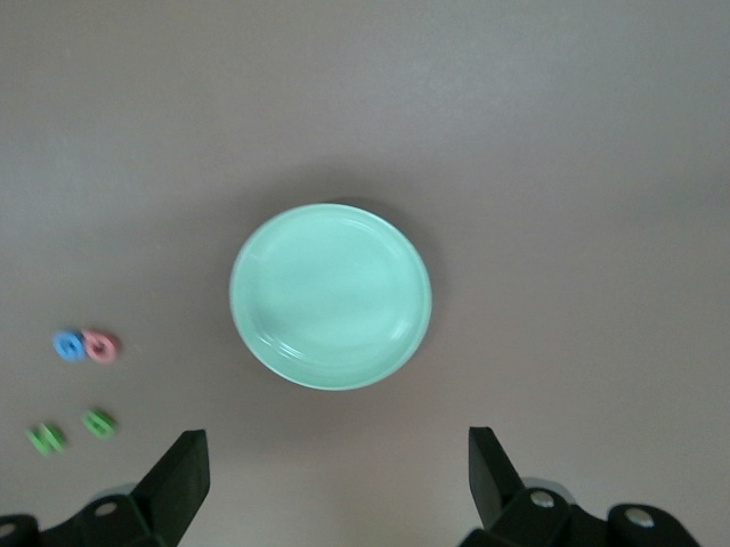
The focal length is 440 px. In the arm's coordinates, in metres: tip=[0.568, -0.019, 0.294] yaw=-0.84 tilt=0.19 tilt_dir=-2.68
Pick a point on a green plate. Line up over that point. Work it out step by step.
Green plate: at (331, 296)
Spot straight below the gripper: (368, 249)
Error right in the picture ~ -0.038 m
Error up in the picture ~ -0.050 m
Picture right, in the arm's axes = (cos(yaw), sin(yaw)) = (cos(-0.84), sin(-0.84)) = (0.667, -0.745)
Picture up, in the arm's axes = (-sin(yaw), cos(yaw)) = (0.745, 0.667)
Move = error right * picture right + error up * picture up = -0.038 * (0.667, -0.745) + (-0.050) * (0.745, 0.667) = (-0.063, -0.005) m
Target = tip + move = (0.568, -0.019) + (-0.063, -0.005) = (0.505, -0.024) m
Length of the move = sqrt((-0.063)**2 + (-0.005)**2) = 0.063 m
Lined up before moving (within 0.02 m)? 0.063 >= 0.02, so no
